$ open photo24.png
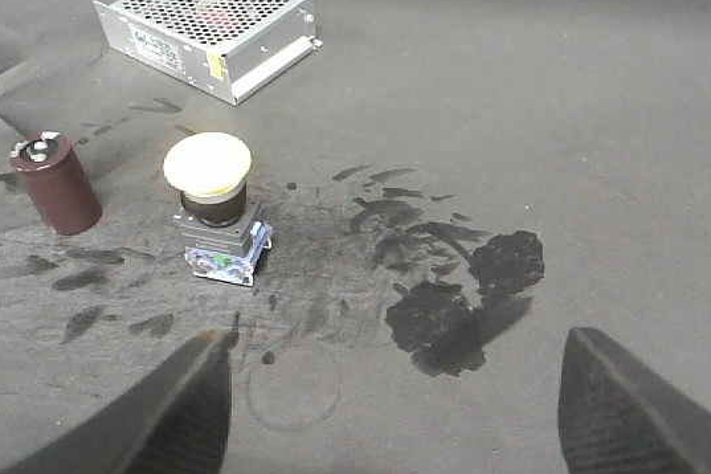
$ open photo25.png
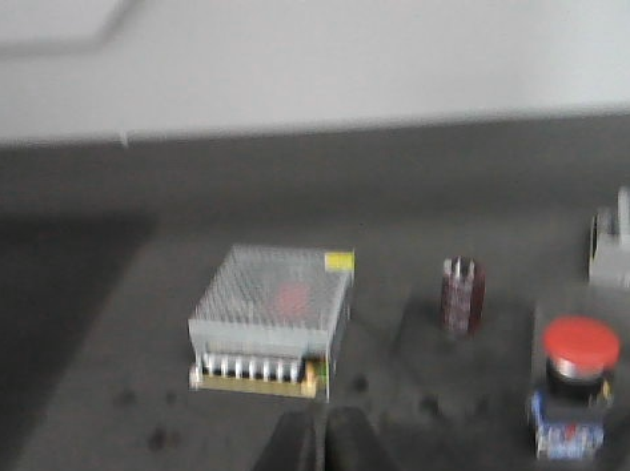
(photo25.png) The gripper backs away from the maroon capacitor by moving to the left.
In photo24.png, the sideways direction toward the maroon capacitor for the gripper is left.
